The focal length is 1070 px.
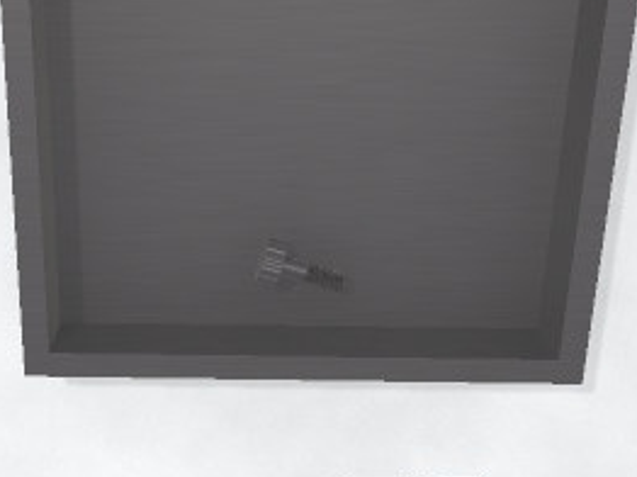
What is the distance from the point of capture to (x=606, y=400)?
11.87 inches

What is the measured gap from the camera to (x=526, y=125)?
272 mm

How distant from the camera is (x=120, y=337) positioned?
0.272 meters

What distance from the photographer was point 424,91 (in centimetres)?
26.7

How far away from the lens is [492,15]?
263 mm

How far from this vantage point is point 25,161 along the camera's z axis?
0.802ft

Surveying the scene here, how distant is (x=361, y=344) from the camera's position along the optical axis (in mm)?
275

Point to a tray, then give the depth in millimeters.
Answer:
[317,71], 263 millimeters
